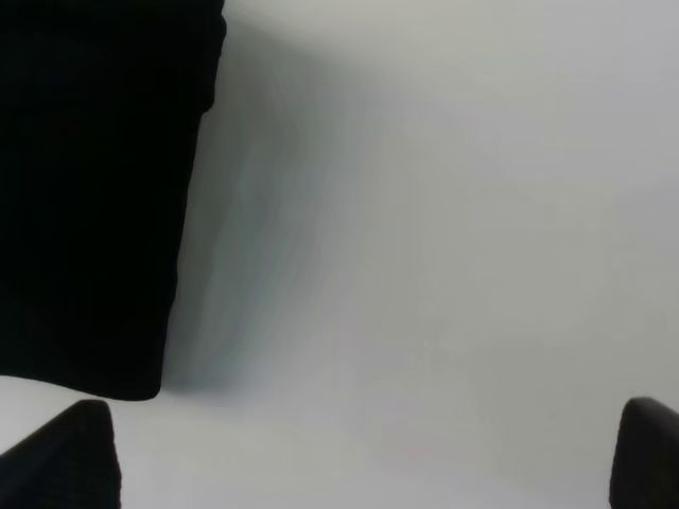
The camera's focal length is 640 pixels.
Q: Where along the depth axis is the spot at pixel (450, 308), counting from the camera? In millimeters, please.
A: 247 mm.
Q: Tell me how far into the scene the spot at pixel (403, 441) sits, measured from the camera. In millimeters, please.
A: 246 mm.
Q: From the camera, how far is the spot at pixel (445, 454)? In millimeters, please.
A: 247 mm.
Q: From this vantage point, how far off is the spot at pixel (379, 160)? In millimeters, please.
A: 247 mm.
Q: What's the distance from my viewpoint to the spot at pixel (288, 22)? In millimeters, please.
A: 246 mm.
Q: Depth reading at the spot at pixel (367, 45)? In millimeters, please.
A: 247 mm.
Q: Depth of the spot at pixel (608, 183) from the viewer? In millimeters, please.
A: 248 mm.
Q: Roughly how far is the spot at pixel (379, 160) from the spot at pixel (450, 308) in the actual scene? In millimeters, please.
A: 63 mm.
